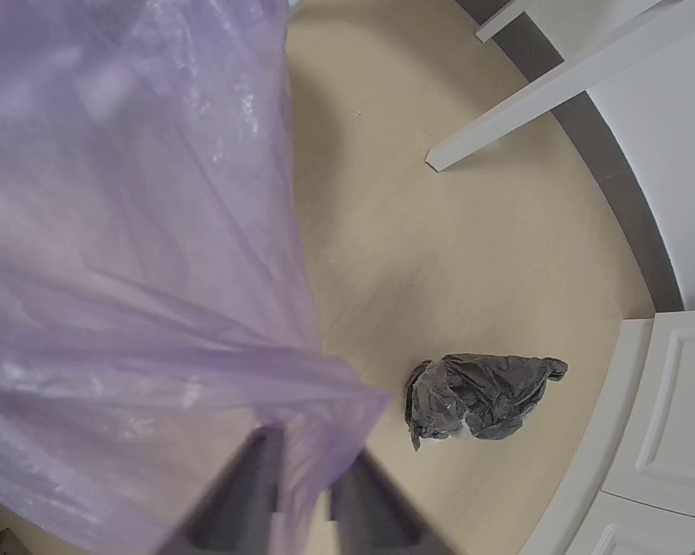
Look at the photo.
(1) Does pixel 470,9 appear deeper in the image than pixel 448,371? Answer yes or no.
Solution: yes
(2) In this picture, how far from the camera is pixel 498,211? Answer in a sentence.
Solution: Pixel 498,211 appears at a camera distance of 49.0 cm.
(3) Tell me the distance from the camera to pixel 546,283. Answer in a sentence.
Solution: From the viewpoint of this photo, pixel 546,283 is 52.8 cm away.
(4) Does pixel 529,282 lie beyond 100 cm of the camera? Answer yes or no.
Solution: no
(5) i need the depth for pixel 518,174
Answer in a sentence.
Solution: The camera sees pixel 518,174 at a depth of 52.7 cm.
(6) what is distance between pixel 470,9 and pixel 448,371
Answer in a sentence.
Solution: Taking depth into account, pixel 470,9 and pixel 448,371 are 69.4 cm apart.
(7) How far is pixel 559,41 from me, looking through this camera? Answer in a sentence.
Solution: The distance between the camera and pixel 559,41 comes out to 48.7 cm.
